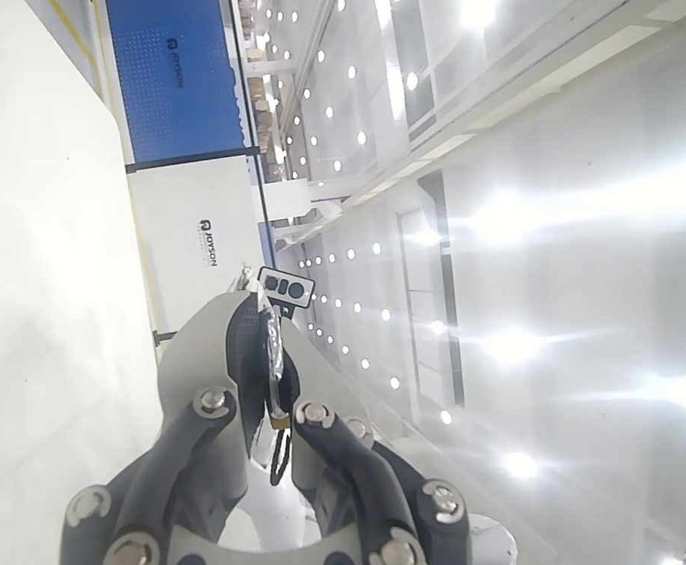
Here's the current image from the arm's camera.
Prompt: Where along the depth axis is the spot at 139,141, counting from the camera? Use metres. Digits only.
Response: 2.8

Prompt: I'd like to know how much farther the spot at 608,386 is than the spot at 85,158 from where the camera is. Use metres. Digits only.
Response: 3.8

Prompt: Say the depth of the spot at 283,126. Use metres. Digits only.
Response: 9.3

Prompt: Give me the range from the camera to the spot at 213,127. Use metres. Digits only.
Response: 3.0

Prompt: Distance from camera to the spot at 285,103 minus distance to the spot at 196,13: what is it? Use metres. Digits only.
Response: 6.3

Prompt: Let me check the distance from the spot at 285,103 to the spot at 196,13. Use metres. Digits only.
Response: 6.7

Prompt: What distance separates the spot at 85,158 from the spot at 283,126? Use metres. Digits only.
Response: 9.7

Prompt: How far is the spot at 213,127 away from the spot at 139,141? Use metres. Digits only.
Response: 0.6

